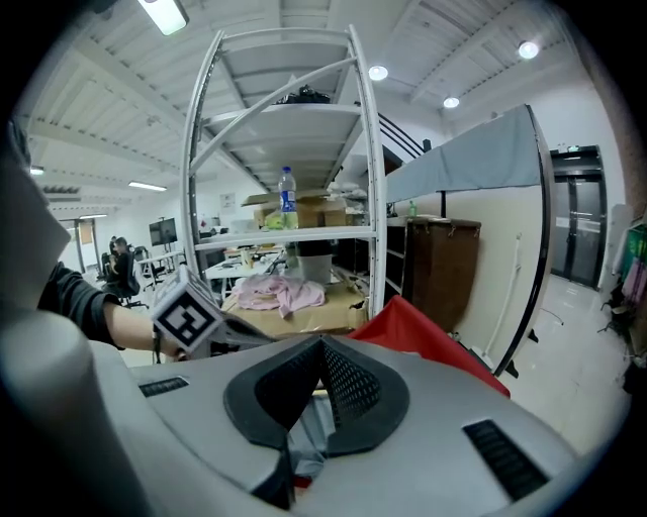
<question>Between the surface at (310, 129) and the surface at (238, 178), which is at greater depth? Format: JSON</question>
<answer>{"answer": "surface at (238, 178)"}</answer>
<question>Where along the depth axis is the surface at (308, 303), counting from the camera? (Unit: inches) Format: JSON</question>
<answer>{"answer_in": 22.5}</answer>
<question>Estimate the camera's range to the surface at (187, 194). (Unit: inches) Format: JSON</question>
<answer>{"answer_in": 16.2}</answer>
